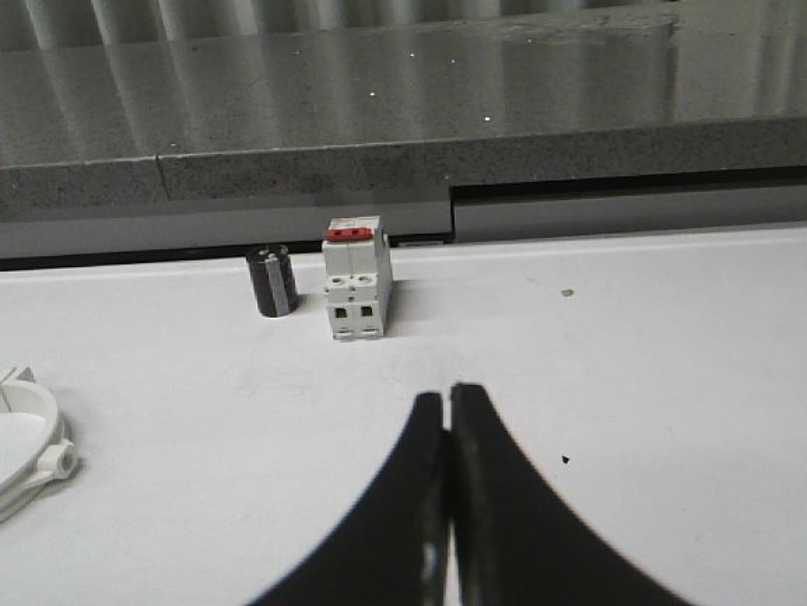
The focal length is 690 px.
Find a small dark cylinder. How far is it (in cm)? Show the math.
Pixel: (269, 259)
Opposite edges: (264, 244), (281, 315)
Size in pixels = √((281 - 264)² + (315 - 244)²) = 73 px
True size ≈ 5.3 cm
Depth = focal length · true size / size in pixels = 690 · 5.3 / 73 = 50.1 cm
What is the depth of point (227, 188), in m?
0.555
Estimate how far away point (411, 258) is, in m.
0.567
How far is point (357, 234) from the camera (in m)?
0.448
